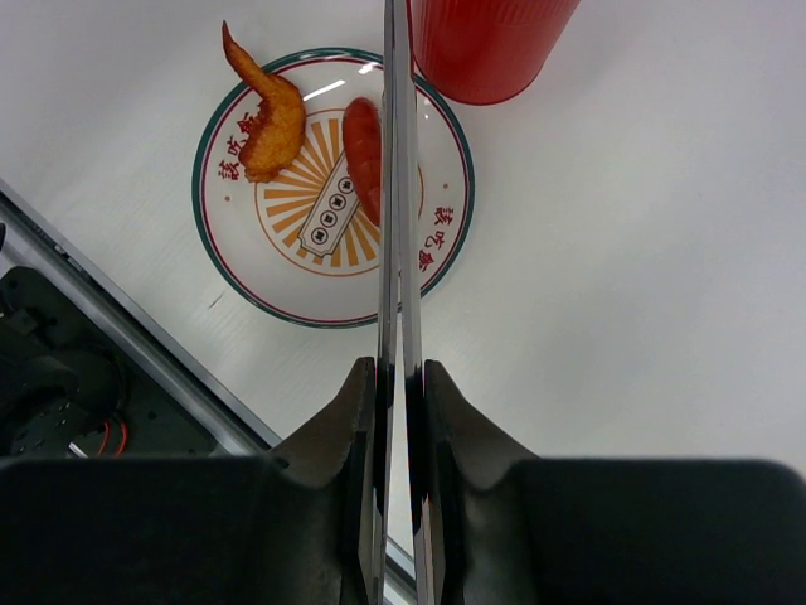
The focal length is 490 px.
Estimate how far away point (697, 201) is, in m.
0.374
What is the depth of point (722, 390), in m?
0.372
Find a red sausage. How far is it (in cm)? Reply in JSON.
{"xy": [359, 122], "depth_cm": 33.6}
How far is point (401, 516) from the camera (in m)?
0.369
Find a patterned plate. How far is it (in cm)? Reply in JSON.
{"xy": [292, 240], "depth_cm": 36.4}
